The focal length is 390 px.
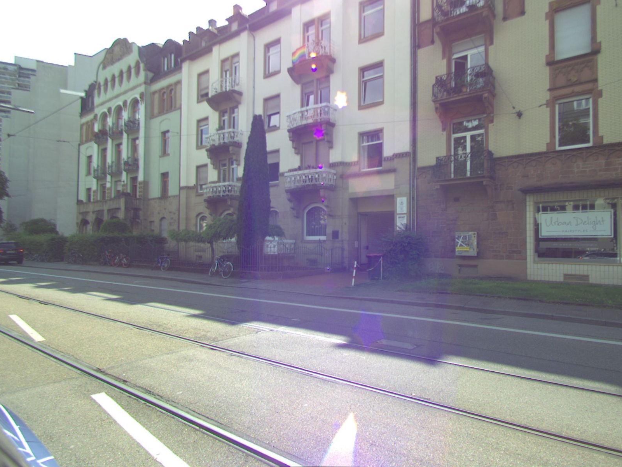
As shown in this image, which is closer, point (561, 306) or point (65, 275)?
point (561, 306)

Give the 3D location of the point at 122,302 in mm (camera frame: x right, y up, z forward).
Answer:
(-4928, -1761, 10289)

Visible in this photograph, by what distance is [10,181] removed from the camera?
62.6 m

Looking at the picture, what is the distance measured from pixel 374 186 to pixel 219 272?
8.69 metres

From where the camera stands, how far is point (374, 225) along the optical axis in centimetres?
2306

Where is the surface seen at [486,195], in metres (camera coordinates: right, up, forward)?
(7.59, 1.59, 16.57)

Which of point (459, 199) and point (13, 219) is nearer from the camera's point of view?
point (459, 199)

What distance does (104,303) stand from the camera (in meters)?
9.88

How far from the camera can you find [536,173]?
15.4m

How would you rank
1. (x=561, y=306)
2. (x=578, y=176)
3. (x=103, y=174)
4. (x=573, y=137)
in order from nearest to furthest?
(x=561, y=306), (x=578, y=176), (x=573, y=137), (x=103, y=174)

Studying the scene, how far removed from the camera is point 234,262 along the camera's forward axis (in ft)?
70.9

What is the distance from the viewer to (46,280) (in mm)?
17100

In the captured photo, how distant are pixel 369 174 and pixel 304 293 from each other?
8.90 meters

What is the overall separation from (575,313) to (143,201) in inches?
1291

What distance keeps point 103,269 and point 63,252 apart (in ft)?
38.0

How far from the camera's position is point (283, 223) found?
950 inches

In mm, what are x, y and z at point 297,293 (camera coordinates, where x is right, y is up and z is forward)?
(-435, -1963, 13120)

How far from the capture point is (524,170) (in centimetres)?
1565

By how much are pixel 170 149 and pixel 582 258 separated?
95.8 feet

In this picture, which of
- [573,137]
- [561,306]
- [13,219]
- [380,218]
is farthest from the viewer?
[13,219]

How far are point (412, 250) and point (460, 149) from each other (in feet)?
30.4

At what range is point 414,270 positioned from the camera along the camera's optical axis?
16.5 meters

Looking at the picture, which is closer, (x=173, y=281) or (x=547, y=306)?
(x=547, y=306)
